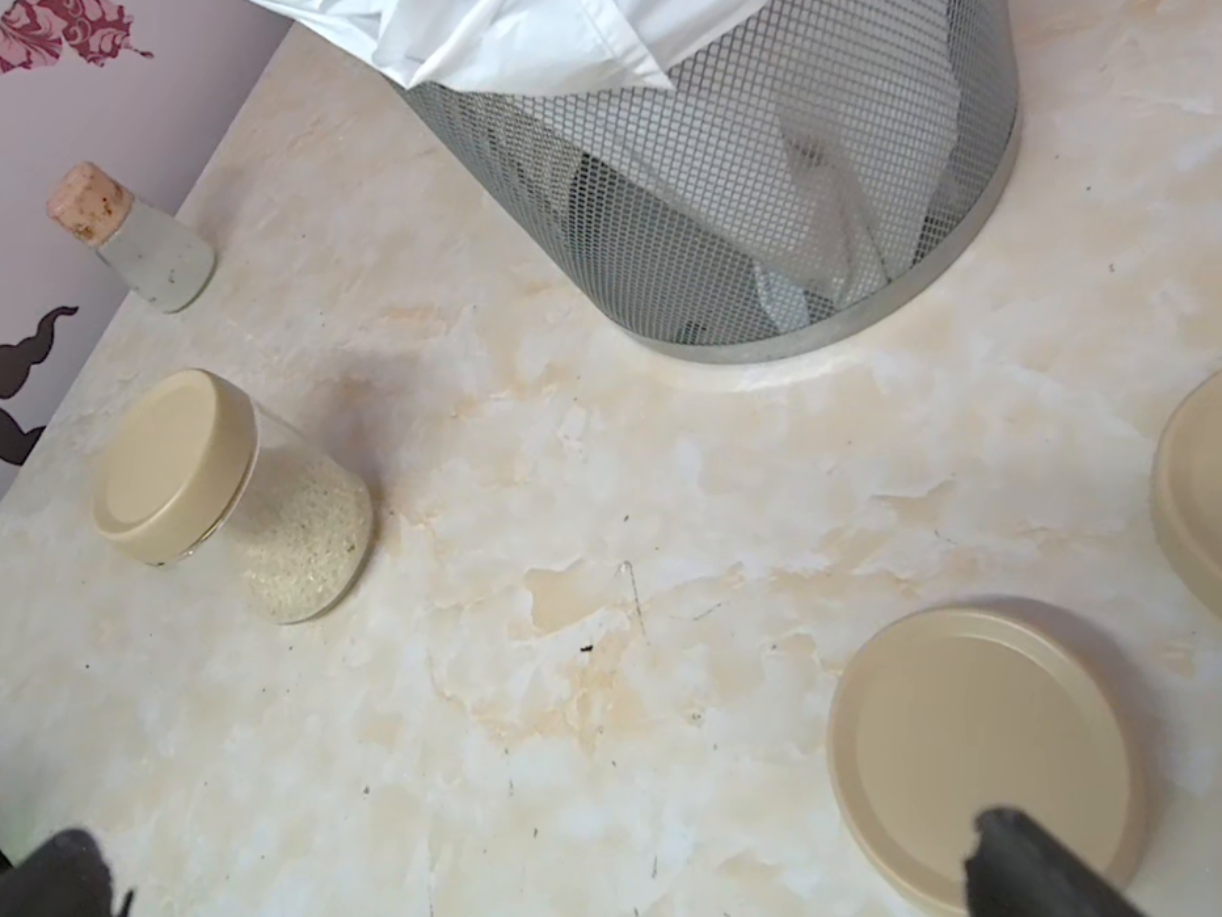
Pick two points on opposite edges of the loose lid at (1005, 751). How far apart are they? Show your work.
Actual size: about 8.2 cm
Opposite edges: (836, 797), (1122, 720)
Apparent size = sqrt((1122 - 836)^2 + (797 - 720)^2) = 296 px
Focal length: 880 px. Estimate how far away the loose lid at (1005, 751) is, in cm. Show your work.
Depth = focal length * actual size / apparent size = 880 * 8.2 / 296 = 24.4 cm
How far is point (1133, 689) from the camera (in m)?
0.259
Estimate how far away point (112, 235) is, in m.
0.656
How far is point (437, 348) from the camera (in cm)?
51.0
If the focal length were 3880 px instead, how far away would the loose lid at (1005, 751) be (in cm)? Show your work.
Depth = focal length * actual size / apparent size = 3880 * 8.2 / 296 = 107.5 cm
